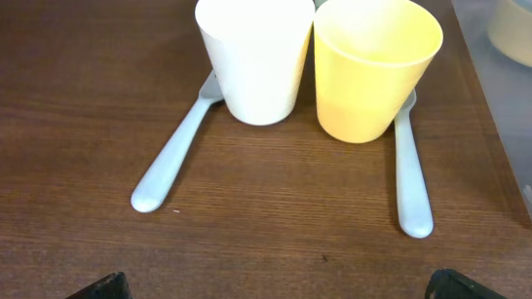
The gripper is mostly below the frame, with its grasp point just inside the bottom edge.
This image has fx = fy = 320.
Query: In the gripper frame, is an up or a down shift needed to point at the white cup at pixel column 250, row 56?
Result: Up
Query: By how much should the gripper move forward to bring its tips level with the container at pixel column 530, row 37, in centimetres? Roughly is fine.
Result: About 22 cm
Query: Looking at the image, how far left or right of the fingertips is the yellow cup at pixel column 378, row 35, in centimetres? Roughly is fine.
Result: Right 7 cm
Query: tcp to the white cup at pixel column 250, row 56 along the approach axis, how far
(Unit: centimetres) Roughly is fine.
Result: About 13 cm
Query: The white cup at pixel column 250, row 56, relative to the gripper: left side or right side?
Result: Left
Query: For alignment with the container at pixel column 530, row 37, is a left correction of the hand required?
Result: No
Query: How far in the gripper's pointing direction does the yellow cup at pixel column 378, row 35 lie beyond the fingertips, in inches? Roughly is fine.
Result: About 7 in
